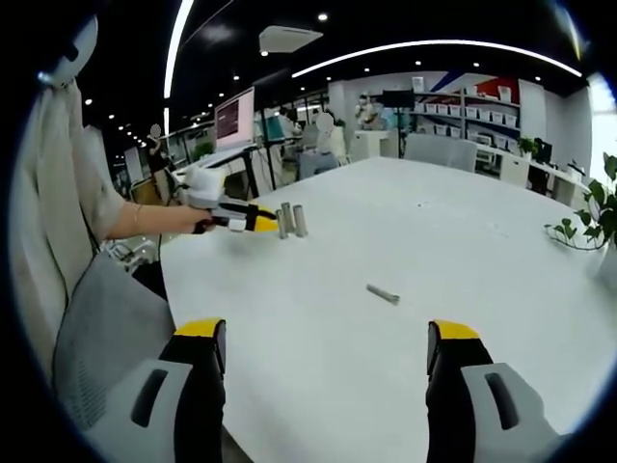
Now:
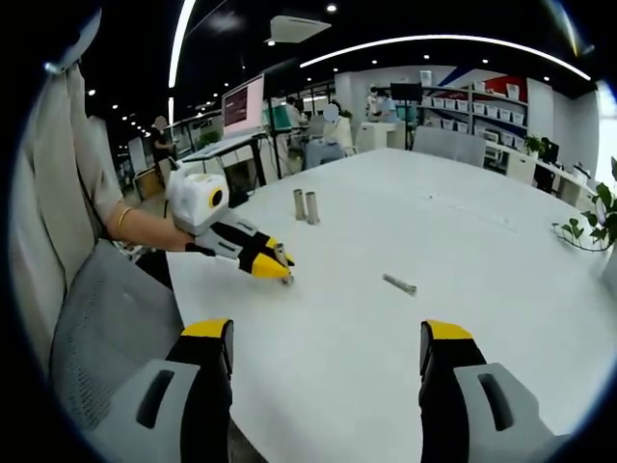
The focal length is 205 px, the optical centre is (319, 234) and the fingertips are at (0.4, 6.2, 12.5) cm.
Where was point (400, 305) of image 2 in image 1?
[384, 315]
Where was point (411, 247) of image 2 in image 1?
[397, 257]
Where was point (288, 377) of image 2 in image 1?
[277, 382]
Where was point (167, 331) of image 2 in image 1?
[163, 341]
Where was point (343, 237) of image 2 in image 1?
[330, 249]
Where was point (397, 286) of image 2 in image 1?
[380, 296]
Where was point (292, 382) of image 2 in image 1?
[281, 387]
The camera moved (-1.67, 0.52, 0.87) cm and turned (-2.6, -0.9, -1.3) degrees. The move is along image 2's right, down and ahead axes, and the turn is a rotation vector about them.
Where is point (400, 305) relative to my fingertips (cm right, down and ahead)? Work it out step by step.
Match in image 1: (384, 315)
Lens distortion: too large to triangulate
Depth by eye ≈ 22.9 cm
Right of the camera ≈ 10.0 cm
Down from the camera ≈ 8.7 cm
Offset = (right, down, depth) − fingertips = (10.0, 8.7, 22.9) − (0.4, 6.2, 12.5) = (9.6, 2.5, 10.4) cm
If I closed now, would that point be between the fingertips? no
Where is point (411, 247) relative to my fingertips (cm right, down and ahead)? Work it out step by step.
Match in image 1: (397, 257)
Lens distortion: too large to triangulate
Depth by eye ≈ 32.0 cm
Right of the camera ≈ 15.4 cm
Down from the camera ≈ 2.1 cm
Offset = (right, down, depth) − fingertips = (15.4, 2.1, 32.0) − (0.4, 6.2, 12.5) = (15.0, -4.1, 19.5) cm
If I closed now, would that point be between the fingertips? no
